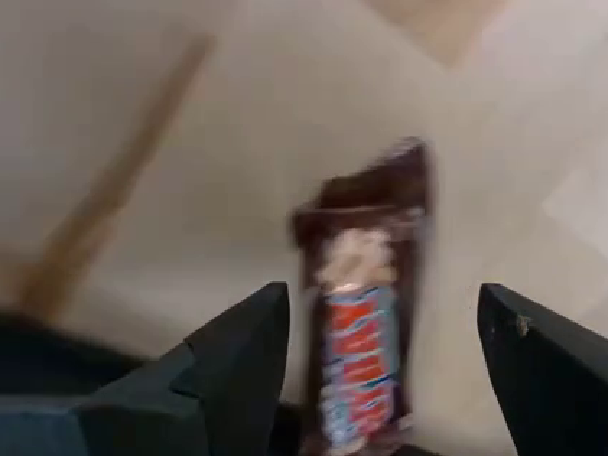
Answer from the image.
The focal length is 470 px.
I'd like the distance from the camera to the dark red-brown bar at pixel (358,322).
approximately 11.4 centimetres
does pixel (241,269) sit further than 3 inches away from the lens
yes
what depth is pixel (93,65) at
approximately 9.5 centimetres
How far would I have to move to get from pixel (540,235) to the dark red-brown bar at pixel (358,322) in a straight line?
approximately 5.8 centimetres
